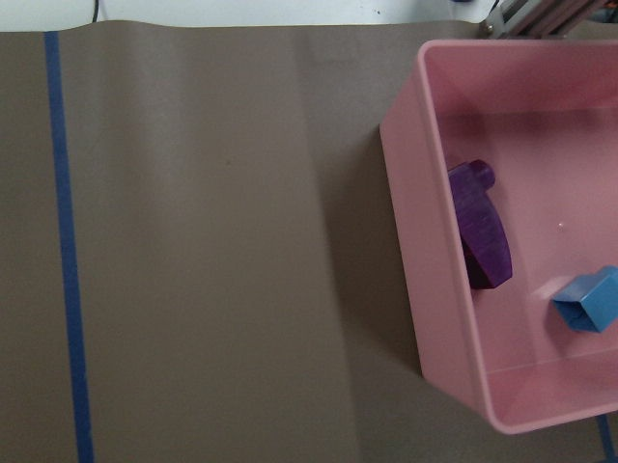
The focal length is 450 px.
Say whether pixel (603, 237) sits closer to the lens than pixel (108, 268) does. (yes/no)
No.

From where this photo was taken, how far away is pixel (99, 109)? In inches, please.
13.4

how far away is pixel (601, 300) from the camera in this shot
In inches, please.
14.2

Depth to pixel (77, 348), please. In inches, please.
12.4

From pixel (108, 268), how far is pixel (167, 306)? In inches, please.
2.0

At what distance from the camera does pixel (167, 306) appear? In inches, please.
13.0

